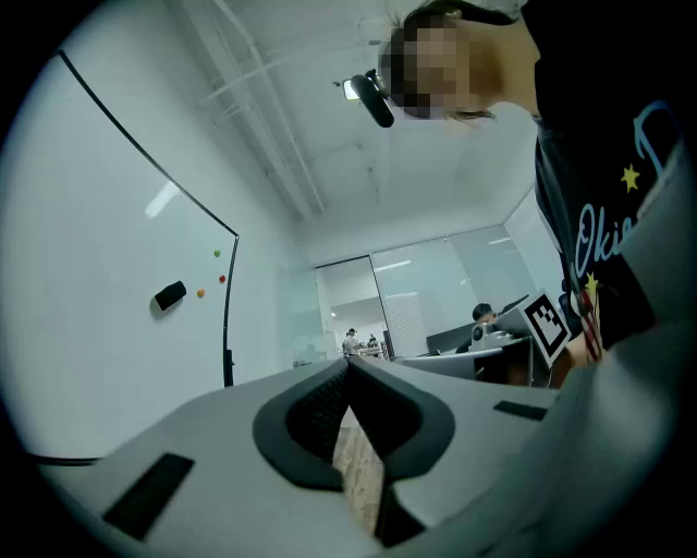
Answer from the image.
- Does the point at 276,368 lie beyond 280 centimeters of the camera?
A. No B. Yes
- A
